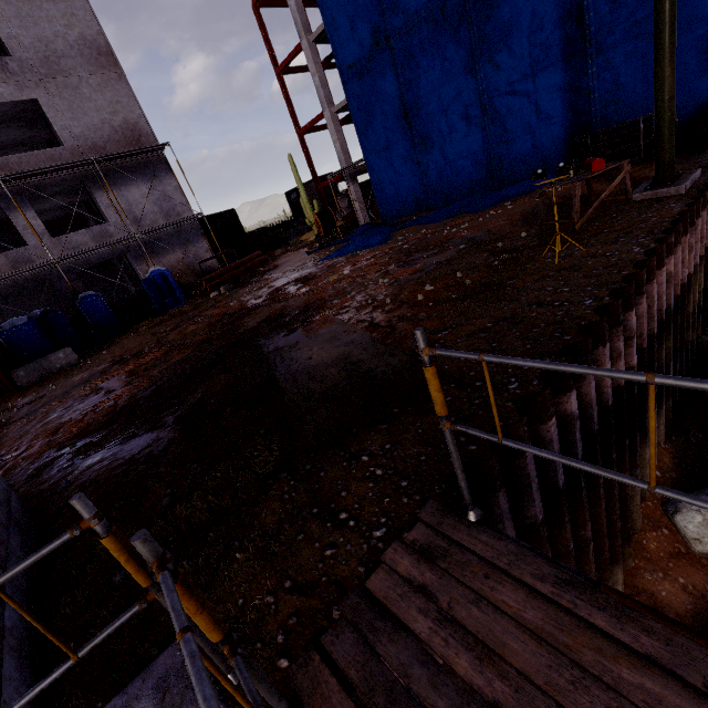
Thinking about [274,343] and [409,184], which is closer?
[274,343]

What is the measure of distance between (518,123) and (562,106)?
1.70m

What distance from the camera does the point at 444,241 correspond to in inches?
431

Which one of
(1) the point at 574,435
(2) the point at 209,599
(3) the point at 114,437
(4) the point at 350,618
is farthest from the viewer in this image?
(3) the point at 114,437

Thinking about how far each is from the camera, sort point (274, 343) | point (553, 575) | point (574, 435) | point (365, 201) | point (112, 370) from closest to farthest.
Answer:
point (553, 575) → point (574, 435) → point (274, 343) → point (112, 370) → point (365, 201)

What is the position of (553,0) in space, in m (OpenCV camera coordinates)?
(6.87, -12.17, 12.19)

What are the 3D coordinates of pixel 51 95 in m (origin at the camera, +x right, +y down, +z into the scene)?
(-15.58, -13.31, 18.23)

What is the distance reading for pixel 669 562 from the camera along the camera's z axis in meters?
6.07

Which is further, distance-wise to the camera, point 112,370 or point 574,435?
point 112,370

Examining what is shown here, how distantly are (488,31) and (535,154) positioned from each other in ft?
16.4

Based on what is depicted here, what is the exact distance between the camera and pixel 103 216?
23.1 metres

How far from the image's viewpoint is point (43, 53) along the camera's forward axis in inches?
704

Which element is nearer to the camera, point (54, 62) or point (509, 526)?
point (509, 526)

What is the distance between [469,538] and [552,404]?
1.78 m

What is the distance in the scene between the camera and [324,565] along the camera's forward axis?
249 centimetres

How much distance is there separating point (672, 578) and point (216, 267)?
25.4 m

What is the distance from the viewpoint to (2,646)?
7.47 feet

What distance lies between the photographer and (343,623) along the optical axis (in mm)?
2051

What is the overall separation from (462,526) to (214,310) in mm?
14518

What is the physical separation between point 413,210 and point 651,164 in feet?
38.3

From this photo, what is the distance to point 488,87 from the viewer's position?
1488cm

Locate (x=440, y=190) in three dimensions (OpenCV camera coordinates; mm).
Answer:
(4615, -8671, 18812)

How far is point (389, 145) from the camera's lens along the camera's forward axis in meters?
19.7
